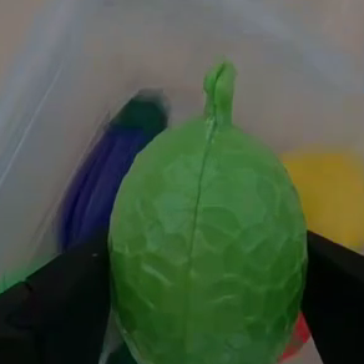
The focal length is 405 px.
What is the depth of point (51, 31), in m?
0.168
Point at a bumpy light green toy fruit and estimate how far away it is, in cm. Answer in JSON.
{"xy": [207, 279], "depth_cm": 7.9}
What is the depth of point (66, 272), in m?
0.078
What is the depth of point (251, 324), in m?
0.082
